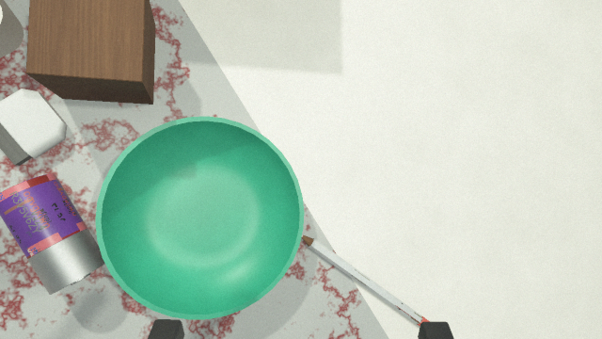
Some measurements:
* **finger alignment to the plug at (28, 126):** Left: 161 millimeters, up: 18 millimeters.
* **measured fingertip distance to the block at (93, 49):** 173 millimeters.
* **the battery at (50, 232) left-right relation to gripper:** Left.
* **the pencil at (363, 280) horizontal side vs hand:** Right.
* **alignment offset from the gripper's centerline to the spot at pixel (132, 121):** Left: 112 millimeters, up: 10 millimeters.
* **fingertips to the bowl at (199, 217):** 146 millimeters.
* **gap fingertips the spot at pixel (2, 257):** 205 millimeters.
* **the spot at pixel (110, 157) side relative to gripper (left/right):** Left.
